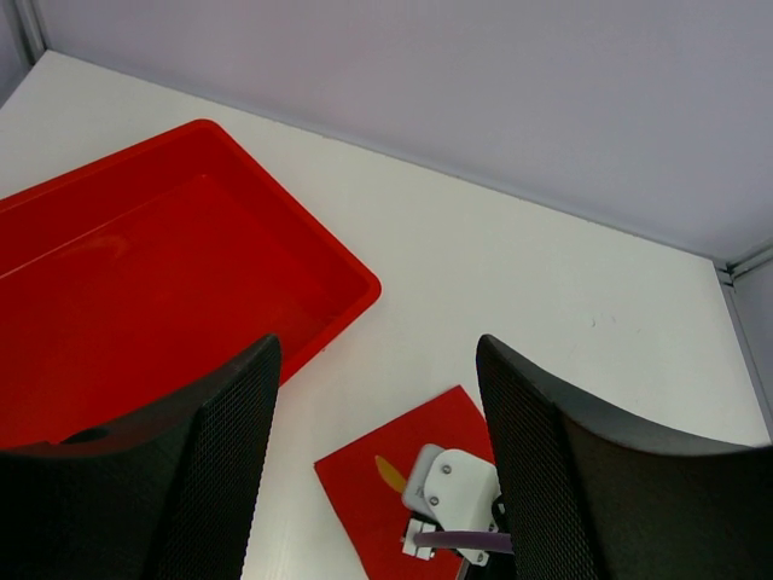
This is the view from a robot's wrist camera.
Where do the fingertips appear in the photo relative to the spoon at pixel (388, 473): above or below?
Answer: above
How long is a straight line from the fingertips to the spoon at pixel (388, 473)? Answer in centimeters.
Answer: 37
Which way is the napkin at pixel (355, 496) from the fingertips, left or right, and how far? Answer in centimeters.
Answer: left: 3
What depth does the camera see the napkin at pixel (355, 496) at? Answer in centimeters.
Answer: 47
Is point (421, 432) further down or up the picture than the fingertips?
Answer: down
